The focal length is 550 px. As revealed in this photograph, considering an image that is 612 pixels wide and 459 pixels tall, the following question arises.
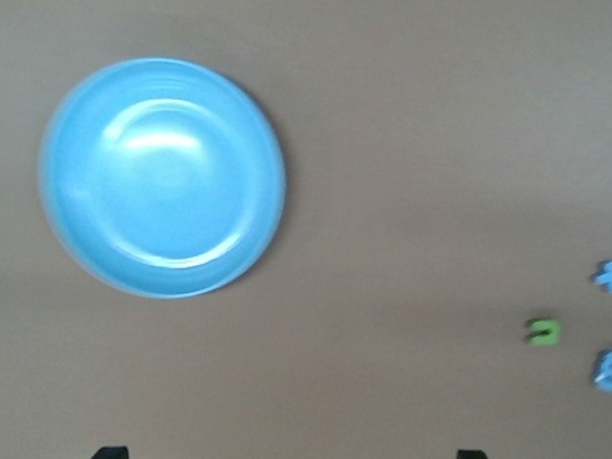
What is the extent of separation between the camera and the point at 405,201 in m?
0.490

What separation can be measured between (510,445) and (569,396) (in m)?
0.075

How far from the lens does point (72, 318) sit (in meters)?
0.514

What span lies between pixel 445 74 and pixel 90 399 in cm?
44.1

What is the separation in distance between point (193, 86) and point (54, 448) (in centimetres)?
37.2

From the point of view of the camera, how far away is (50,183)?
1.553ft

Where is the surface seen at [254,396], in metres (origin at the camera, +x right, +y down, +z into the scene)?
(-0.049, 0.160, 0.519)

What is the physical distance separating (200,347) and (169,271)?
0.079 meters

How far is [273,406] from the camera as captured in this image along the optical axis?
0.520 m

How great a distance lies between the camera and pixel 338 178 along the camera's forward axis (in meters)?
0.489

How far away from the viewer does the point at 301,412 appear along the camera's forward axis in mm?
520

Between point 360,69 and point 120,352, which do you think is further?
point 120,352

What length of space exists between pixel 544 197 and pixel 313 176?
20.6 centimetres

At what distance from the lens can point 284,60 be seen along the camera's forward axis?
476 mm

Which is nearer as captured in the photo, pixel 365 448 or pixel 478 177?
pixel 478 177

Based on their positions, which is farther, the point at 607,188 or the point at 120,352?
the point at 120,352

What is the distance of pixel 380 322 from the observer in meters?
0.506

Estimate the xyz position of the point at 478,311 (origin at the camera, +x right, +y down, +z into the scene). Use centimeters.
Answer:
(16.0, 7.6, 50.2)

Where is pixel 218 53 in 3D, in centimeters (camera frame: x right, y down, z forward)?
(-7.2, -14.7, 47.8)

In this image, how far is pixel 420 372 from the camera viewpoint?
512 millimetres

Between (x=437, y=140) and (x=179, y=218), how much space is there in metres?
0.235
